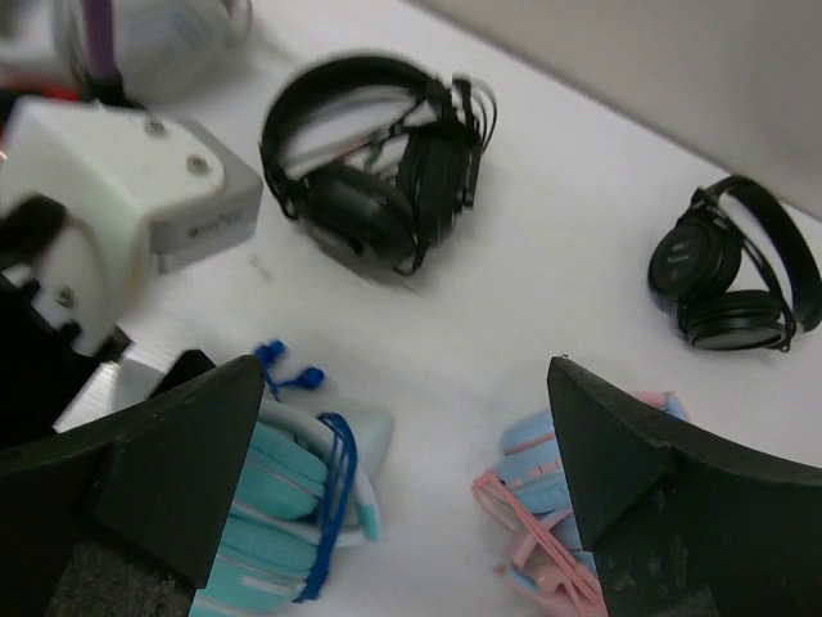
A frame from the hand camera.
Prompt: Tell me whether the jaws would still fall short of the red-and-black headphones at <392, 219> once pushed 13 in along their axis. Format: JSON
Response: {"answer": false}

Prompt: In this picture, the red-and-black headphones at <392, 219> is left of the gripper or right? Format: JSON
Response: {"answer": "left"}

